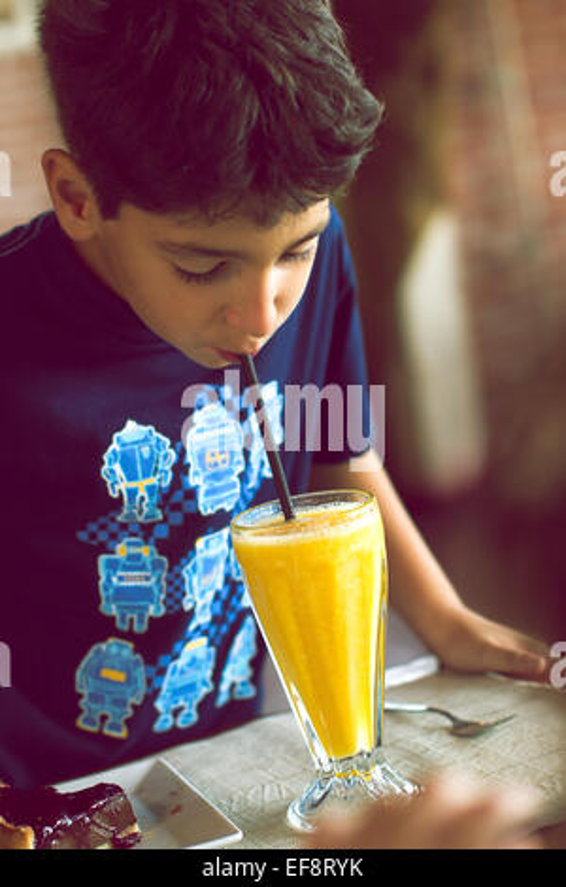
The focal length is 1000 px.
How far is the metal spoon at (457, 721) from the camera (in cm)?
95.4
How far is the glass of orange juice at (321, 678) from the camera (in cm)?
89.3
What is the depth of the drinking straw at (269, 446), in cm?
91.2
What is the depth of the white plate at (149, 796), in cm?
87.9
